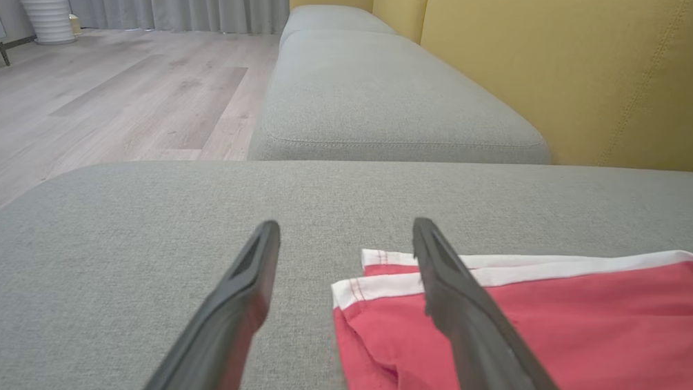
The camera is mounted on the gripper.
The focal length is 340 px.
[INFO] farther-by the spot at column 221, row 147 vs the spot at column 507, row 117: 58.7 centimetres
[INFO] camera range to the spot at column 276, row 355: 19.3 centimetres
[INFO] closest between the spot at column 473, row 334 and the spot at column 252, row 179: The spot at column 473, row 334
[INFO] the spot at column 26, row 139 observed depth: 120.8 centimetres
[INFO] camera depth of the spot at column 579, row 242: 28.8 centimetres
